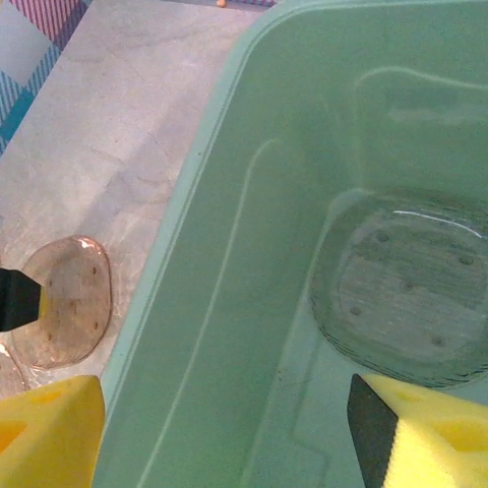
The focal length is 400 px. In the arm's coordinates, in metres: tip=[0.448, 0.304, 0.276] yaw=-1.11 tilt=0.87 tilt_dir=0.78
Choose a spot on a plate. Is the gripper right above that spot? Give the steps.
Plate: pixel (418, 290)
Where the gripper would land: (339, 392)
Gap right in the picture: about 0.069 m
Gap up in the picture: about 0.075 m
Picture right, in the arm's axes = (cos(yaw), sin(yaw)) = (cos(-1.11), sin(-1.11)) = (0.445, -0.896)
Picture up, in the arm's axes = (-sin(yaw), cos(yaw)) = (0.896, 0.445)
Move = gap right * picture right + gap up * picture up = 0.069 * (0.445, -0.896) + 0.075 * (0.896, 0.445) = (0.098, -0.028) m
Goal = tip + move = (0.448, 0.304) + (0.098, -0.028) = (0.546, 0.276) m
Length of the move = sqrt(0.098^2 + (-0.028)^2) = 0.102 m
Lined up (within 0.02 m)? 0.102 >= 0.02, so no
